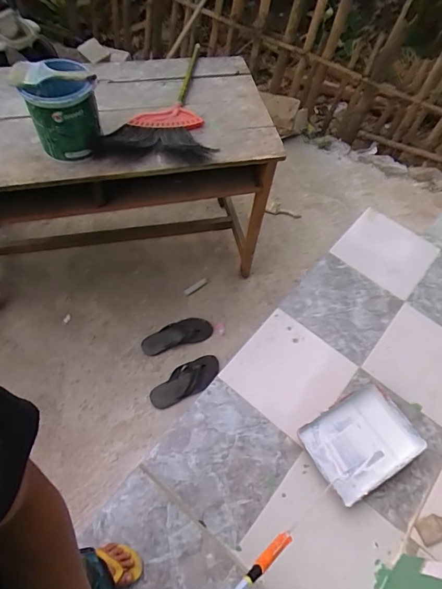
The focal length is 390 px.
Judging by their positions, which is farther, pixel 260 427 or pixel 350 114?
pixel 350 114

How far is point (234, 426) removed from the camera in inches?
54.31

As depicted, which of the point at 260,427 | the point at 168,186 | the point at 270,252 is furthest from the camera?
the point at 270,252

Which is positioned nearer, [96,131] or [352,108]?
[96,131]

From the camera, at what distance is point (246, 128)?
1.23 m

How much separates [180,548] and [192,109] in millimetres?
1335

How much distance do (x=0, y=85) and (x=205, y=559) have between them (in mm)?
1536

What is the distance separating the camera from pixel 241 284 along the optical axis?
5.763 ft

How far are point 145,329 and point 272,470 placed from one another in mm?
725

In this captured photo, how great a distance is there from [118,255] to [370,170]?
1.43 m

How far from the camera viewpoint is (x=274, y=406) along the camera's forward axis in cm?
140.9

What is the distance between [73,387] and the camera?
1.45m

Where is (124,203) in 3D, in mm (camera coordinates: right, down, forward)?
(-292, -278, 1177)

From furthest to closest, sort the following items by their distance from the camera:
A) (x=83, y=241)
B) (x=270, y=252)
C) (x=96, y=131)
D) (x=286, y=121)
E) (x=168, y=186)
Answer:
(x=286, y=121), (x=270, y=252), (x=83, y=241), (x=168, y=186), (x=96, y=131)

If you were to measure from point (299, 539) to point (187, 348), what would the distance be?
2.459 ft

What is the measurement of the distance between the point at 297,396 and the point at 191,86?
1.14 meters

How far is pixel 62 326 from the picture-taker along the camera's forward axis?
5.179ft

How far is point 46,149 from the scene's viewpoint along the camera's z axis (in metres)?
1.05

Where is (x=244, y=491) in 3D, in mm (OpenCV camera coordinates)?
(78, 648, 1274)

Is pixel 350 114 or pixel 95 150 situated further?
pixel 350 114

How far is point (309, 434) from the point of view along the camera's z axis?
1.33m

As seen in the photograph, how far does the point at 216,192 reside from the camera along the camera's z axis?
1.23m

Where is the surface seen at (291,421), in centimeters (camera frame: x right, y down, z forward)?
(24.7, 44.9, 136.7)
